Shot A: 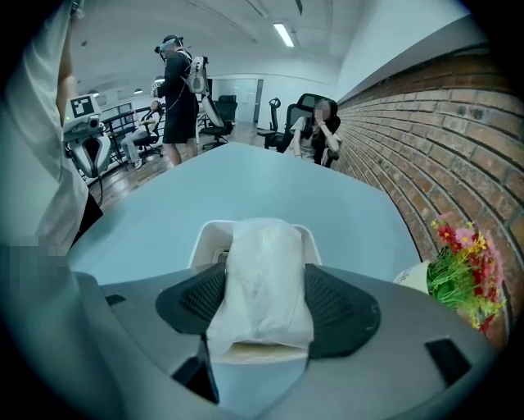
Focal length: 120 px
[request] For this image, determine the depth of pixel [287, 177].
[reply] Roughly 358 mm.
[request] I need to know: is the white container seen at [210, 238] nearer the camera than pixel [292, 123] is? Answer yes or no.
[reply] Yes.
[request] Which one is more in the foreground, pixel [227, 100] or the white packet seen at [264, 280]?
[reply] The white packet seen at [264, 280] is nearer.
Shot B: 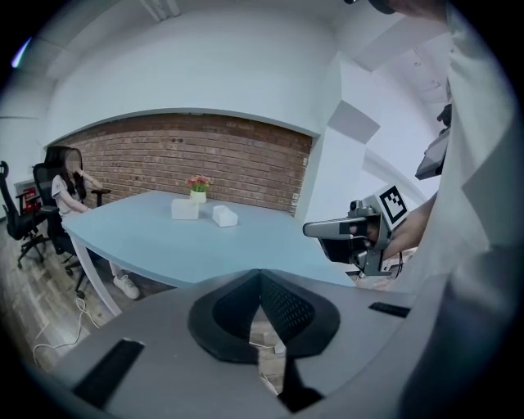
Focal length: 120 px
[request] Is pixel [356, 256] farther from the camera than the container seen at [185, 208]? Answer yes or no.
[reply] No.
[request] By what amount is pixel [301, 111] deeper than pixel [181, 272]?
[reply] Roughly 486 mm.
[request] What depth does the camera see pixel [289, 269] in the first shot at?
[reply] 85 mm, roughly.
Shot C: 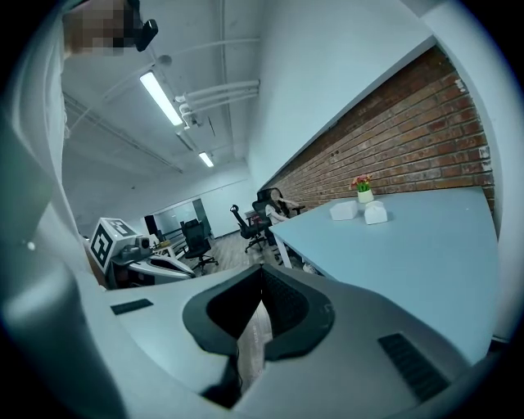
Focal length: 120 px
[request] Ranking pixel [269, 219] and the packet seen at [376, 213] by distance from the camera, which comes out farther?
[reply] Pixel [269, 219].
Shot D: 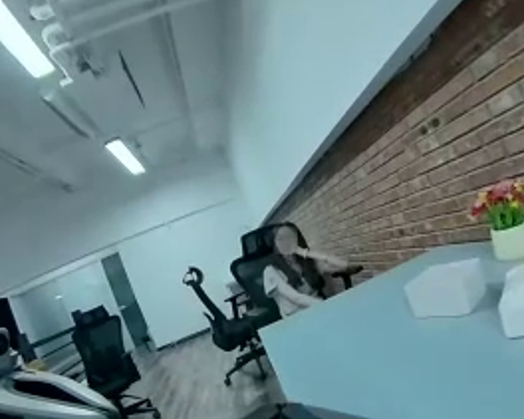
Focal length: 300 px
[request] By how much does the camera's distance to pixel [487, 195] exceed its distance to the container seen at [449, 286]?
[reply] by 148 mm
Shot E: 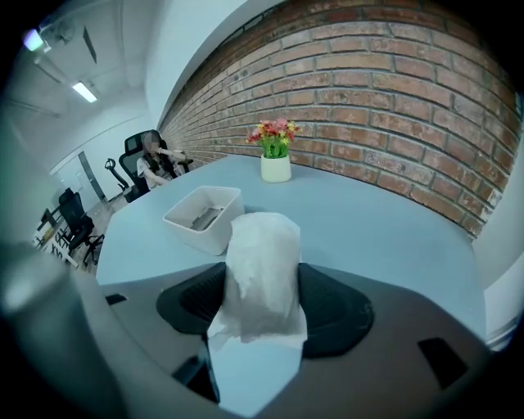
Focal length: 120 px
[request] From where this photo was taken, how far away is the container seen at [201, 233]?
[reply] 166 mm from the camera.
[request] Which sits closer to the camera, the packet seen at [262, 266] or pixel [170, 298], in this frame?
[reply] Closer: pixel [170, 298]
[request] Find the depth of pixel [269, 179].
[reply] About 392 mm from the camera.
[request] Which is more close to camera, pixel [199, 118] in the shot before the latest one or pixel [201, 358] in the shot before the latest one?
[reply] The nearer one is pixel [201, 358] in the shot before the latest one.
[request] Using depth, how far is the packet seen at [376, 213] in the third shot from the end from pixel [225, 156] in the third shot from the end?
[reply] ~4602 mm
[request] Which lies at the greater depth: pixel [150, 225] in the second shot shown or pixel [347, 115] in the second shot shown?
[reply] Pixel [347, 115] in the second shot shown is deeper.
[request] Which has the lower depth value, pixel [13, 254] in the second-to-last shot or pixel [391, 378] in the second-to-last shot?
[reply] Going with pixel [391, 378] in the second-to-last shot.
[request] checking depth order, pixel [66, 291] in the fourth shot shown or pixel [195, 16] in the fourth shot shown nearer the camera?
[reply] Pixel [195, 16] in the fourth shot shown is closest.
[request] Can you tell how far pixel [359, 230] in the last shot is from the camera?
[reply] Around 212 mm.
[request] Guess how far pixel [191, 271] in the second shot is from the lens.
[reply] 265 mm or so.
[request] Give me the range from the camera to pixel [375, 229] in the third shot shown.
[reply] 369 mm or so.
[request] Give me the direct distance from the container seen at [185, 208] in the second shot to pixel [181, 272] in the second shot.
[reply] approx 331 mm
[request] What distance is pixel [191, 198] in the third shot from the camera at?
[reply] Around 4386 mm.
